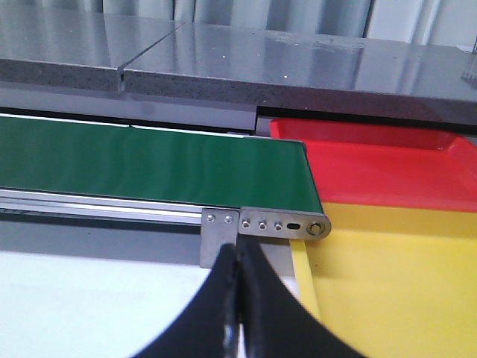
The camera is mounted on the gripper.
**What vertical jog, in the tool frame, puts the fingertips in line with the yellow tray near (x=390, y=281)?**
5.8 inches down

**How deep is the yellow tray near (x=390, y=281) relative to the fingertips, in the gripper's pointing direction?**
7.4 inches

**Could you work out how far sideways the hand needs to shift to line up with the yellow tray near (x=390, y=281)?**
5.6 inches right

